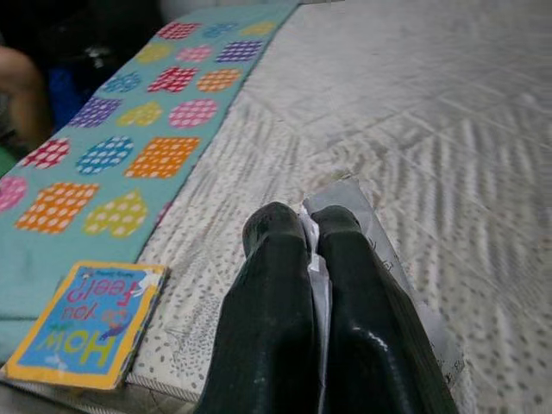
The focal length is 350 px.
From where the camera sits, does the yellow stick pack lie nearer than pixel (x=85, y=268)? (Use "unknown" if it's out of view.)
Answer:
unknown
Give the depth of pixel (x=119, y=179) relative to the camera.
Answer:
Approximately 74.2 cm
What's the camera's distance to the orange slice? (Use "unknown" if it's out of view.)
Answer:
unknown
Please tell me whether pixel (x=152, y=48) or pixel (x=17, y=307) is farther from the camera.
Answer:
Pixel (x=152, y=48)
